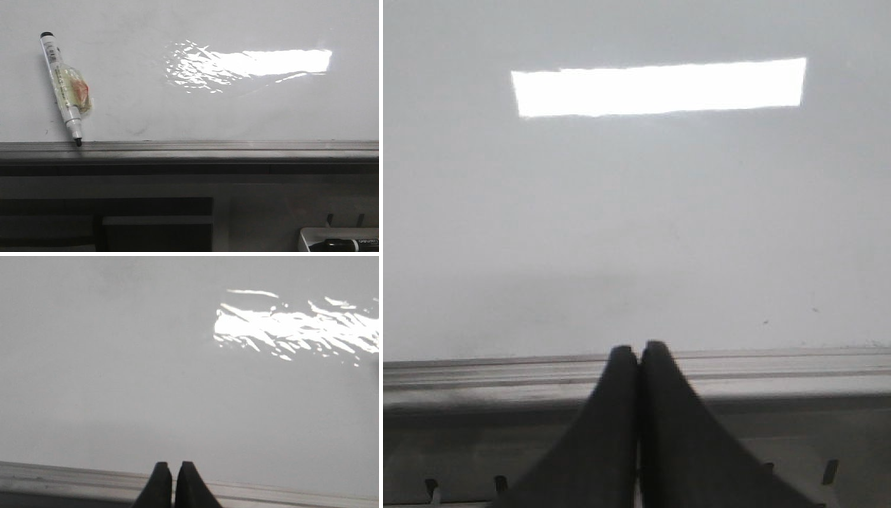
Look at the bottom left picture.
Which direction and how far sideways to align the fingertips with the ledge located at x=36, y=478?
left by 9.5 cm

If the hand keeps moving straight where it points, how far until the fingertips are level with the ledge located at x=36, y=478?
8.9 cm

